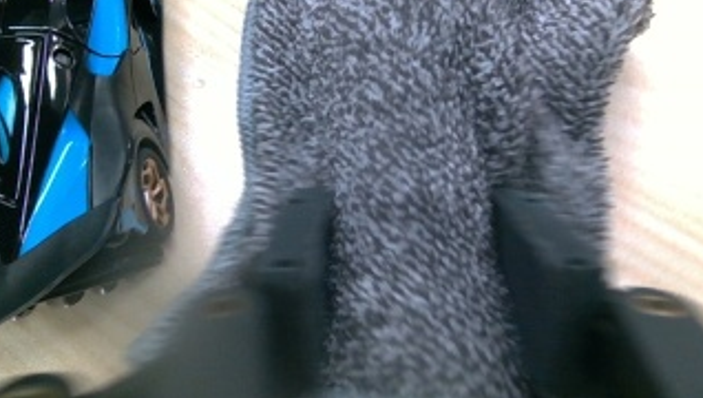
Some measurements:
* **nearer of the spot at (297, 116) and the spot at (237, 56):** the spot at (297, 116)
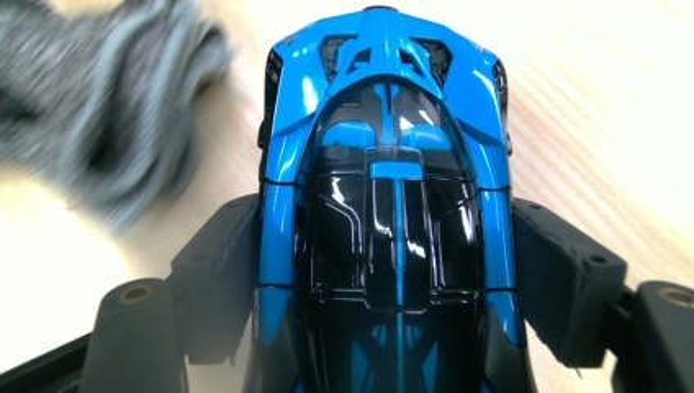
* **nearer of the spot at (406, 262) and the spot at (38, 123):** the spot at (406, 262)
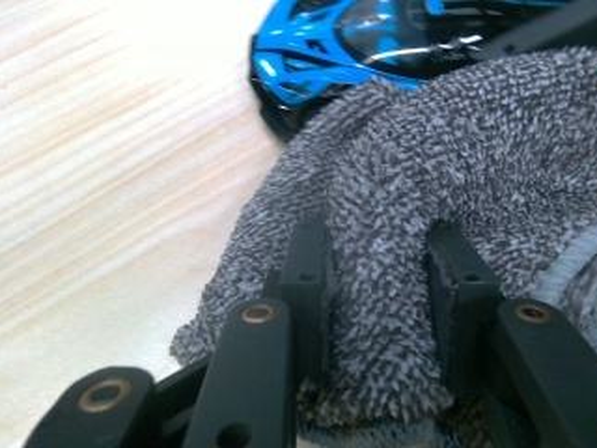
* **nearer of the spot at (347, 348) and the spot at (579, 404):** the spot at (579, 404)
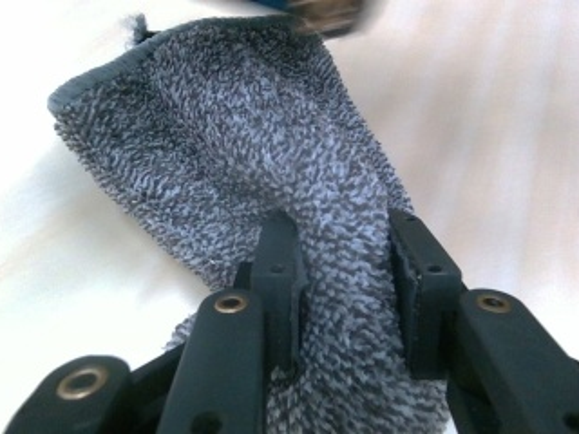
* **nearer of the spot at (574, 163) and the spot at (379, 411):** the spot at (379, 411)
